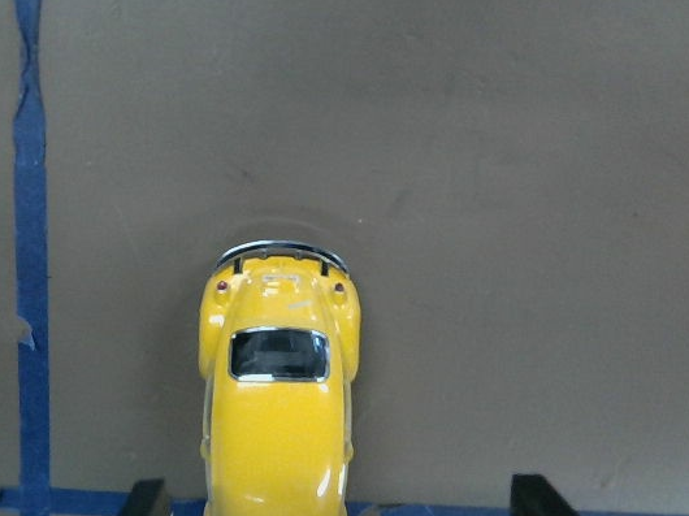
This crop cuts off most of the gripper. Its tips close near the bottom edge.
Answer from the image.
> Horizontally speaking, is the car at (281, 309) right of the tool tip? Reply YES or NO.
NO
> What is the projected distance from the fingertips to the car at (281, 309) along the approach direction?
about 0.5 in
